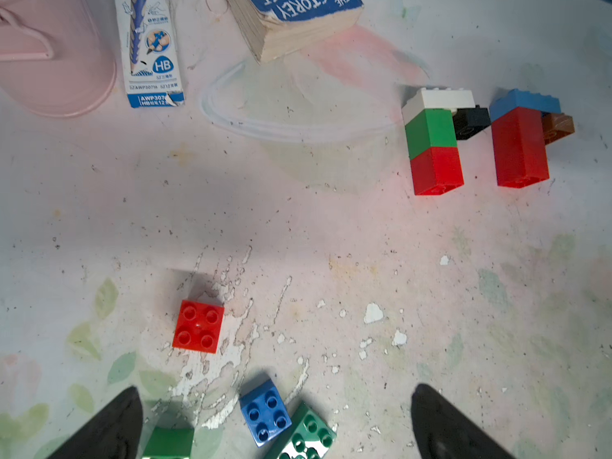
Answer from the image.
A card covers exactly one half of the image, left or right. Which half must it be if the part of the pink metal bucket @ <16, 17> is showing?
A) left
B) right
B

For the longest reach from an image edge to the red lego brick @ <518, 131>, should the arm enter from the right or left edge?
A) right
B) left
B

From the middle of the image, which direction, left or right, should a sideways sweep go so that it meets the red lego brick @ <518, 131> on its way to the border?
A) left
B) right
B

